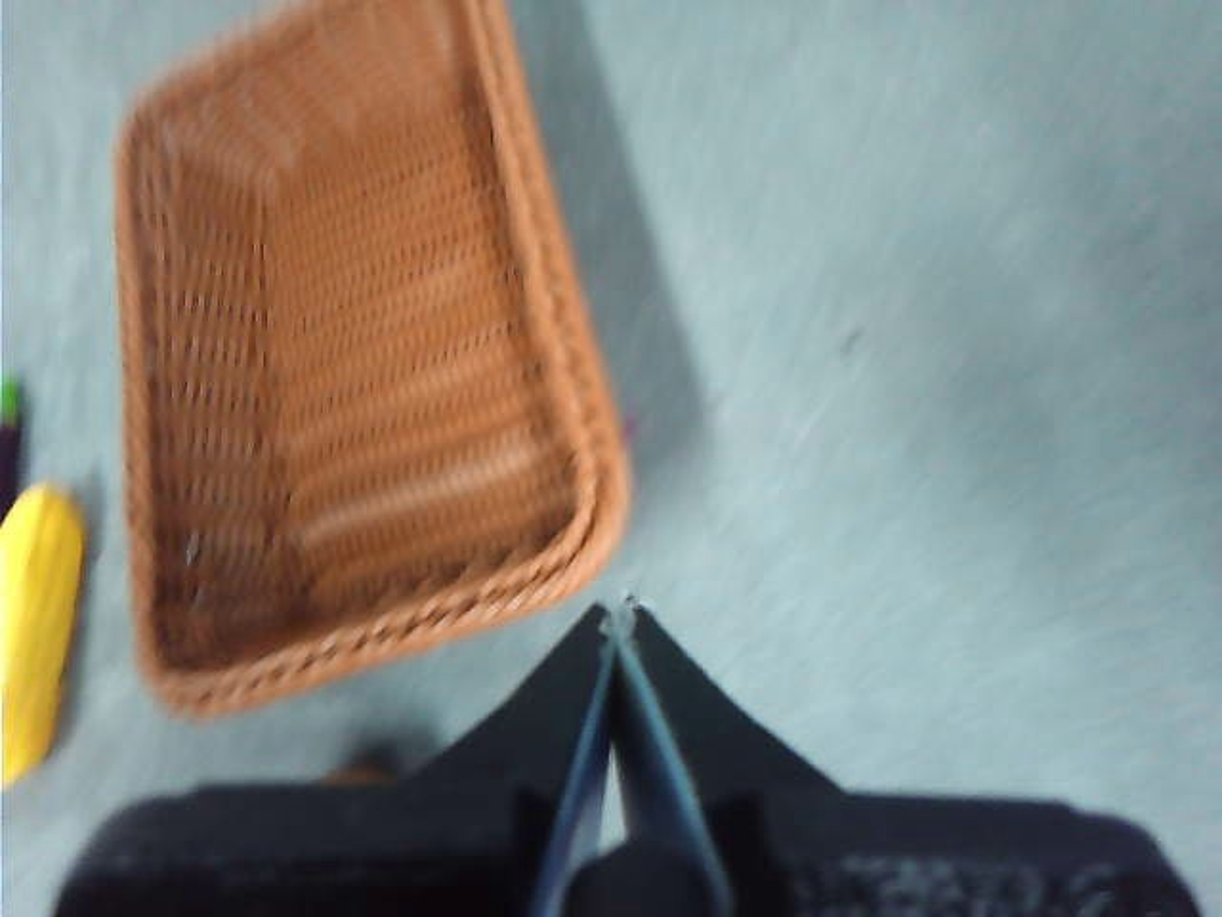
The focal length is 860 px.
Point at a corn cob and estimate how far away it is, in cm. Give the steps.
Pixel: (35, 619)
Opposite edges: (42, 482), (42, 761)
Apparent size = 761 - 482 = 279 px
Actual size ≈ 12.5 cm
Distance from the camera = focal length · actual size / apparent size = 860 · 12.5 / 279 = 38.5 cm
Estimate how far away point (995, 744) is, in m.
0.262
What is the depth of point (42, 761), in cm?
39.0
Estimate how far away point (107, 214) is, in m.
0.479
